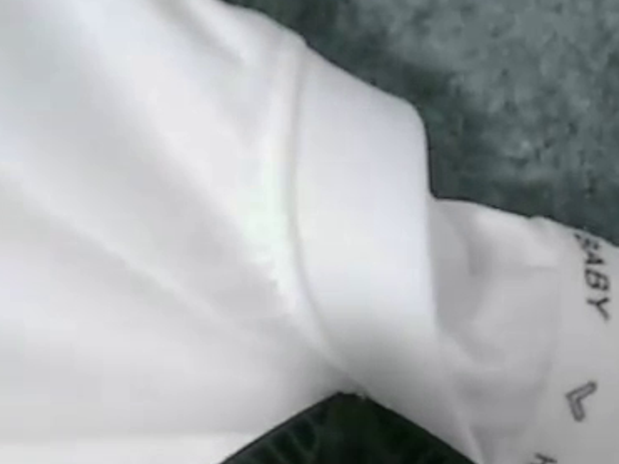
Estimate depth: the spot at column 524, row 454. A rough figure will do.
About 12 centimeters
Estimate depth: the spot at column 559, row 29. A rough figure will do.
About 12 centimeters
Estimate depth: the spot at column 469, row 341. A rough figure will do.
About 12 centimeters
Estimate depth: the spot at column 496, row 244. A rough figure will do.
About 12 centimeters
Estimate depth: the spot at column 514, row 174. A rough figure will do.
About 12 centimeters
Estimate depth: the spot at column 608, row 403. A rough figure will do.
About 12 centimeters
